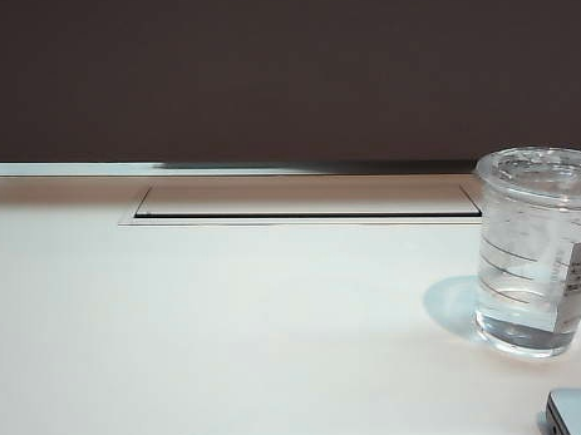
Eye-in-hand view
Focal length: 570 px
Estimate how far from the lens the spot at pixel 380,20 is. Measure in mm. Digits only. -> 670
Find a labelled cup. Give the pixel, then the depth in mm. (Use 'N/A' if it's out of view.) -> 551,255, 370 millimetres
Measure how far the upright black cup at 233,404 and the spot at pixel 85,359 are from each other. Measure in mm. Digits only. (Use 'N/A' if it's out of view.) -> N/A
